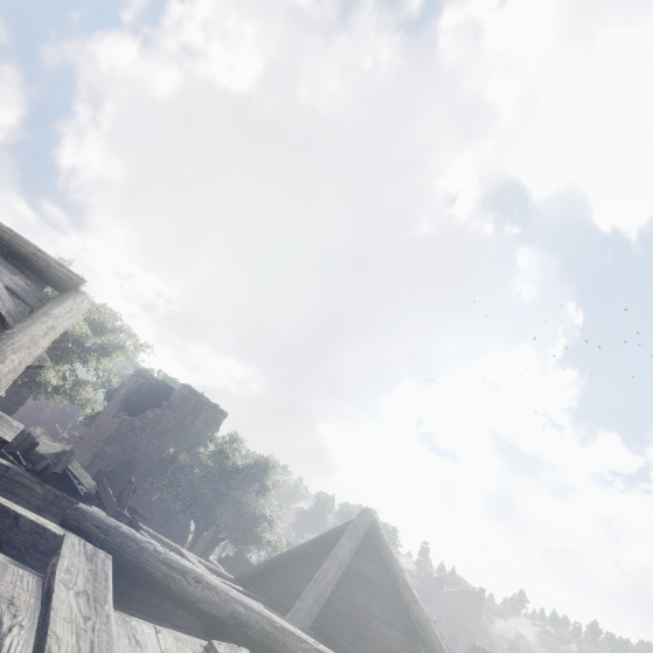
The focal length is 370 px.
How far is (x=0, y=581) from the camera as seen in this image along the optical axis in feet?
7.86

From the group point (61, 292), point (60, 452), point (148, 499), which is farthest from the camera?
point (148, 499)

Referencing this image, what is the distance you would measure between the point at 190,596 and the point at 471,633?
6975 cm

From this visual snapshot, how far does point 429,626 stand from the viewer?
7.71 meters

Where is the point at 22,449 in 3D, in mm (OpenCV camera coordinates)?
(-7225, 2954, 8874)

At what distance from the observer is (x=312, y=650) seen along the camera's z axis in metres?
4.01

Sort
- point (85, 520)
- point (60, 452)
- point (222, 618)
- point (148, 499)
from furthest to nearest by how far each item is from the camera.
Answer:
point (148, 499) > point (60, 452) > point (85, 520) > point (222, 618)

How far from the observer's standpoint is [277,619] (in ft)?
14.1

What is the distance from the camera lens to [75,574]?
285 cm

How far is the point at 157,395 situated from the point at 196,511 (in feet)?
39.3

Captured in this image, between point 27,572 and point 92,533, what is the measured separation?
2.88 meters

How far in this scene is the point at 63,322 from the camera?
5601mm

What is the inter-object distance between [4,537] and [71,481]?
4.72m

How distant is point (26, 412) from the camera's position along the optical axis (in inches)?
1871

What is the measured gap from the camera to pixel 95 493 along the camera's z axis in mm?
8665

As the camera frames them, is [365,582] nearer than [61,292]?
No

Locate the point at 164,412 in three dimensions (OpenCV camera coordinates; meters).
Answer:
(-10.97, 5.94, 25.17)

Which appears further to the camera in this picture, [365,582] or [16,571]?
[365,582]

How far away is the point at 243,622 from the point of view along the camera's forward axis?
13.9ft

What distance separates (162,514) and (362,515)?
64.5 feet

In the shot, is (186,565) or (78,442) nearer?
(186,565)

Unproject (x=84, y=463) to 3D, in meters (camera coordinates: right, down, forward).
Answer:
(-14.44, 8.25, 22.20)

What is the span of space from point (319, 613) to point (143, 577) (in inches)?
273
